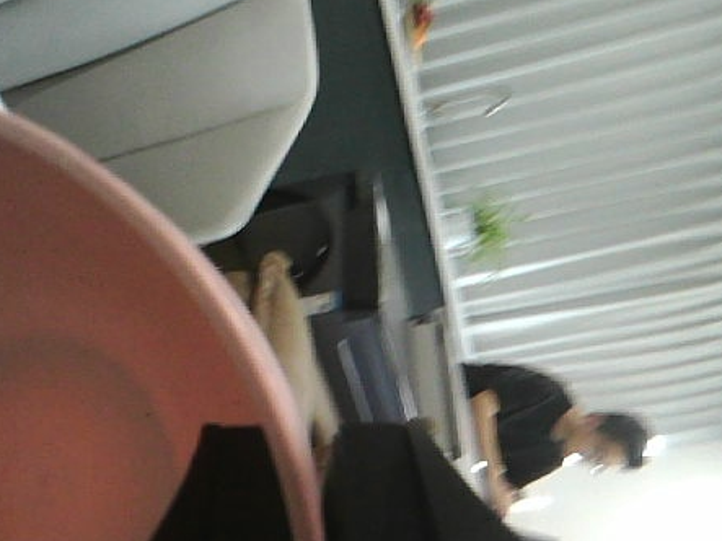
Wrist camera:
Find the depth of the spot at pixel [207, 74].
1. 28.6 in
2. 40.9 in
2
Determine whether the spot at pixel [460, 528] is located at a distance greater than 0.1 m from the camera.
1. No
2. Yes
1
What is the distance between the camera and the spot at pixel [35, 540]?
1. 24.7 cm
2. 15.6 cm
2
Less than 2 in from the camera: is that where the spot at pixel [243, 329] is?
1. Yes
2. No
2
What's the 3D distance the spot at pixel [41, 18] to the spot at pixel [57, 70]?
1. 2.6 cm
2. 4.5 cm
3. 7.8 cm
3
